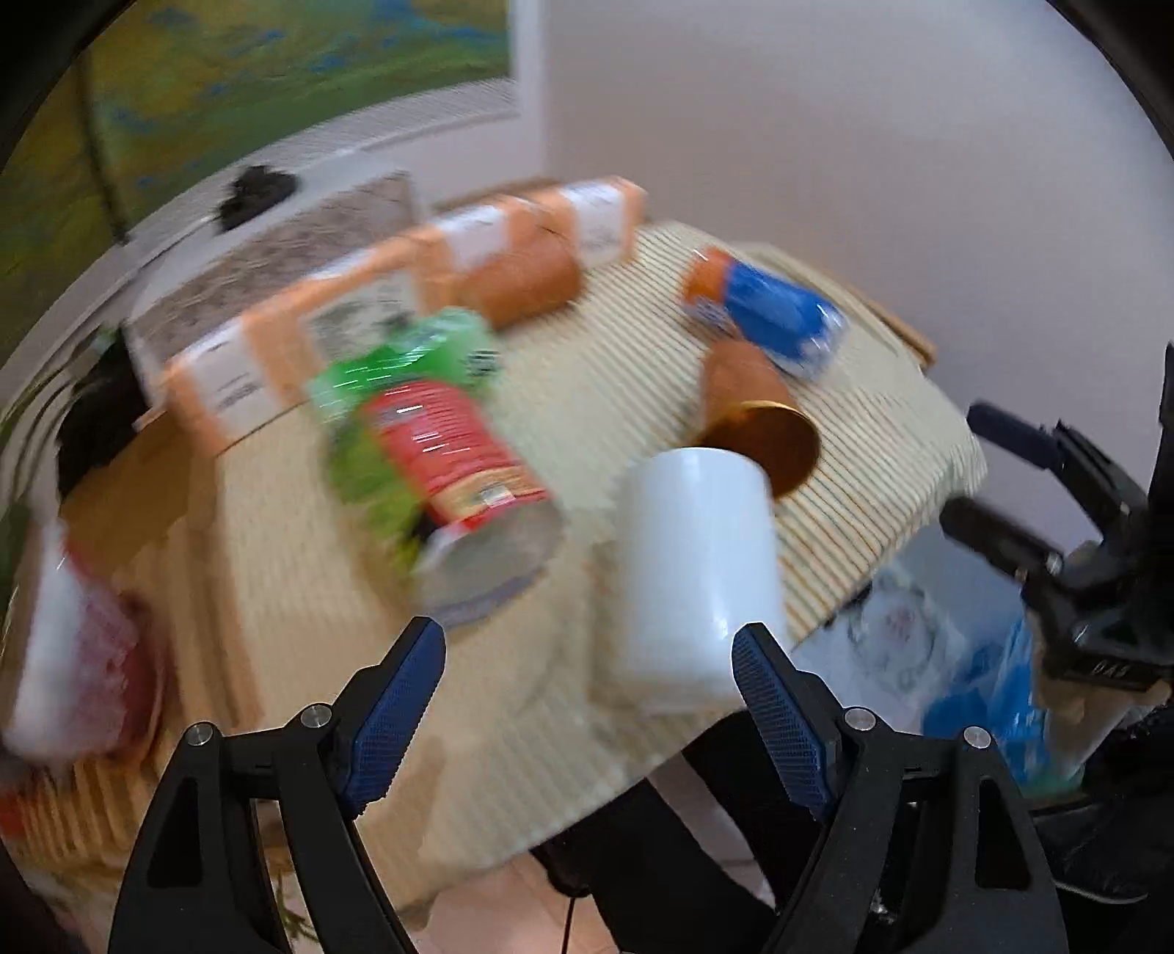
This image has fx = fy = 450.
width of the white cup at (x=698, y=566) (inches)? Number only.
2.9
